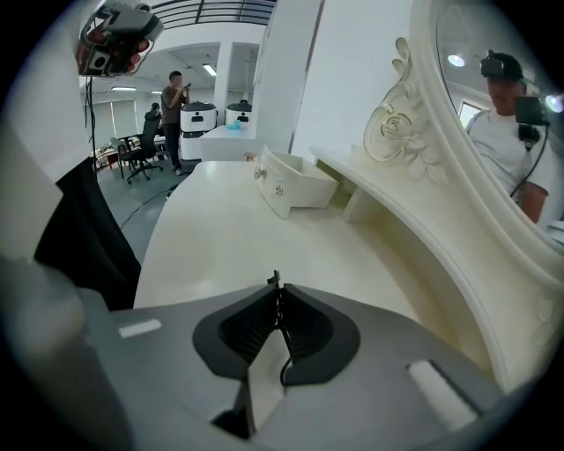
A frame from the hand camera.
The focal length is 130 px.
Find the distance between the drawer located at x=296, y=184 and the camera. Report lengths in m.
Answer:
0.187
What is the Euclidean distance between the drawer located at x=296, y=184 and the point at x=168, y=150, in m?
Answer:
2.676
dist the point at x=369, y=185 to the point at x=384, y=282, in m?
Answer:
0.152
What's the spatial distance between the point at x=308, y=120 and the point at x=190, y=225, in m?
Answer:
0.806
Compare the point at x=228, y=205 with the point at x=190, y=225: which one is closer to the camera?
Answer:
point at x=190, y=225
